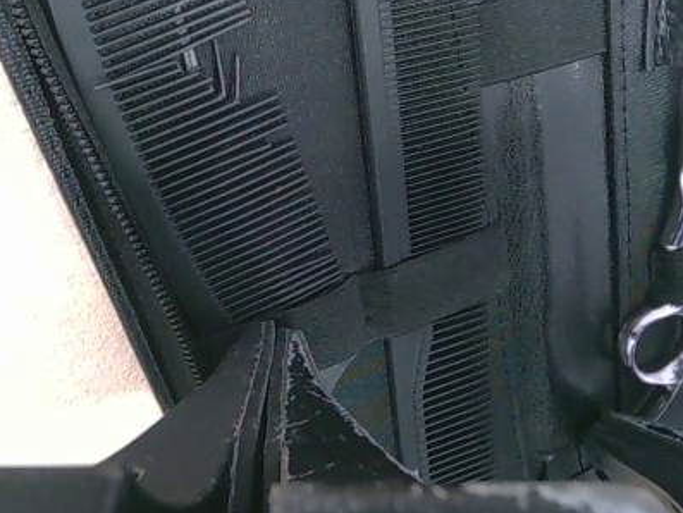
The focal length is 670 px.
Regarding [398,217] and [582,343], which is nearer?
[398,217]

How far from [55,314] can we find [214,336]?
0.035 m

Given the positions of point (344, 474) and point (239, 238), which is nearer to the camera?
point (344, 474)

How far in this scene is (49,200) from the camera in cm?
13.3

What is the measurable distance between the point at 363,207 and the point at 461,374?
2.18 inches

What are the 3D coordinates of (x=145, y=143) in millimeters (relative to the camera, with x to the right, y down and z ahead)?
(-38, -22, 127)

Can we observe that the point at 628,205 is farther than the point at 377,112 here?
Yes

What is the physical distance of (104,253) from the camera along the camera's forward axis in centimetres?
13.1

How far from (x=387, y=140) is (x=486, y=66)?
0.090 ft

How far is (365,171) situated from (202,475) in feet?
0.284

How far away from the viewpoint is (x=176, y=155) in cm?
12.9

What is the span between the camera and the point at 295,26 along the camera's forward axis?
5.06 inches

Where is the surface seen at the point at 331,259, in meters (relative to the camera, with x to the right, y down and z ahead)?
(-0.002, 0.001, 0.150)

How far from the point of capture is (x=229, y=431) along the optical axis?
89mm

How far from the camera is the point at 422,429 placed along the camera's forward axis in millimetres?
178

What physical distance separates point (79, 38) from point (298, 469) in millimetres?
84

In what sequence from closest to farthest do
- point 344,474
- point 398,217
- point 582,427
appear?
point 344,474, point 398,217, point 582,427

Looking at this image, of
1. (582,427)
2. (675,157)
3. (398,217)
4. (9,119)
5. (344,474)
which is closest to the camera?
(344,474)

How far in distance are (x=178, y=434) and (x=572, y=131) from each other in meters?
0.119

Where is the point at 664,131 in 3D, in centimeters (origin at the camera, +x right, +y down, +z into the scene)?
(8.0, -3.1, 16.7)

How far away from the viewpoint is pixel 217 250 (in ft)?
0.458

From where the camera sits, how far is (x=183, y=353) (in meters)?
0.145

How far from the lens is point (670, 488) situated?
0.166m
